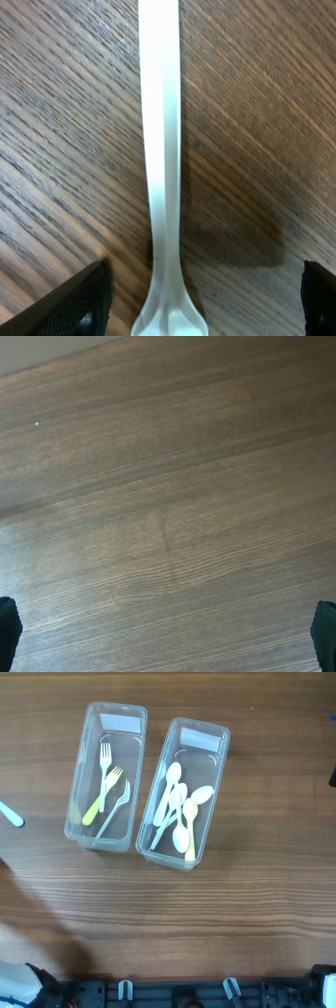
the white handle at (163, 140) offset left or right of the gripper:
0.013 m to the left
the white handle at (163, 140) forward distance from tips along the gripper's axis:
0.015 m
